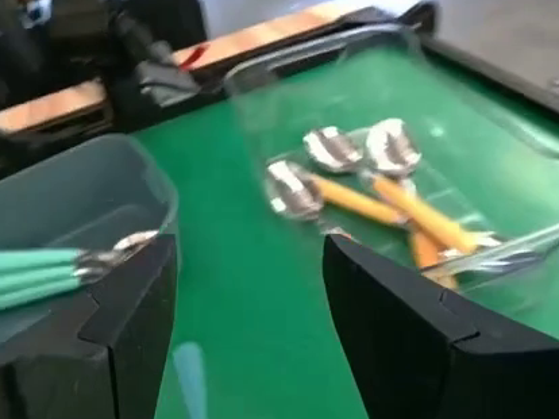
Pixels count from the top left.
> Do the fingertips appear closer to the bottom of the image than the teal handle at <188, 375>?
no
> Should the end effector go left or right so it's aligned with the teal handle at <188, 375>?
left
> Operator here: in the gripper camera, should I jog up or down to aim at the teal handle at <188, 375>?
down
